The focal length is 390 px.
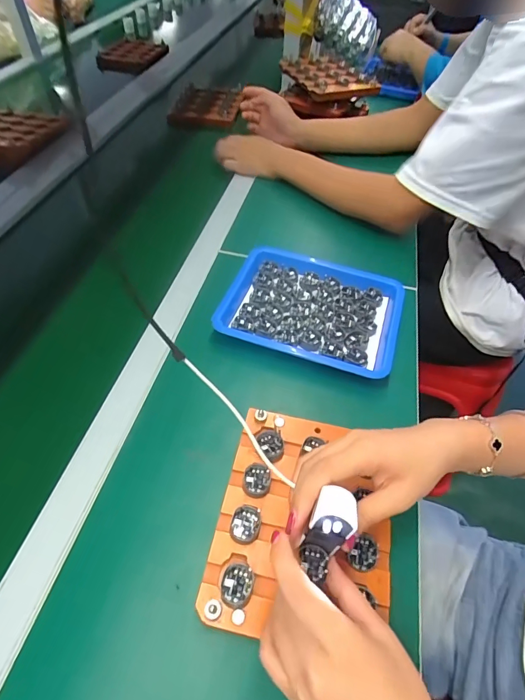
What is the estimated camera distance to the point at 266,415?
401 millimetres

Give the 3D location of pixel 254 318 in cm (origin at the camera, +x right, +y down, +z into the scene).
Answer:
(-1.0, -4.0, 49.4)

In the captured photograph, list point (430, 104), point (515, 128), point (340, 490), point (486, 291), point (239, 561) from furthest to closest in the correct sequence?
point (430, 104)
point (486, 291)
point (515, 128)
point (239, 561)
point (340, 490)

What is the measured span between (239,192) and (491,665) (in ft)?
2.439

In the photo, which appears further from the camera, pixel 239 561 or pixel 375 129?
pixel 375 129

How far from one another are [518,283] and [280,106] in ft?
1.743

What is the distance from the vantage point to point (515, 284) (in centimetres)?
63.9

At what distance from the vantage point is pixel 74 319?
1.217m

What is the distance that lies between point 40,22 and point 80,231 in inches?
21.79

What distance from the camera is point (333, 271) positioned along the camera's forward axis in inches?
21.16

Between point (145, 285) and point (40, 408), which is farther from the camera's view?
point (145, 285)

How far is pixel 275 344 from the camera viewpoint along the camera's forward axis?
0.456m

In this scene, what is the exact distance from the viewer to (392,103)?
0.966 m

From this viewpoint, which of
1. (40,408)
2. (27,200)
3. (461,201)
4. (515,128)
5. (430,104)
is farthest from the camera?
(40,408)

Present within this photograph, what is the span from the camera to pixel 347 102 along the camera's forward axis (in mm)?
788

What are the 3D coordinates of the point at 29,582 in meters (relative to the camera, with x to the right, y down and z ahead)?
(-0.186, 0.186, 0.314)

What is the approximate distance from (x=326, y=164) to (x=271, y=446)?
48.1 cm

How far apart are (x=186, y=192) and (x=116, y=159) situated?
3.459 feet

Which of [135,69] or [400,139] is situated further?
[135,69]

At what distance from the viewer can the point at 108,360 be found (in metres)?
1.276

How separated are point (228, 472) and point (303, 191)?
0.509 m

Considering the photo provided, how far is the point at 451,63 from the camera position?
67.7 cm

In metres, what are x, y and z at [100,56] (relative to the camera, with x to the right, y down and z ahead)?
(-0.423, -0.769, 1.029)
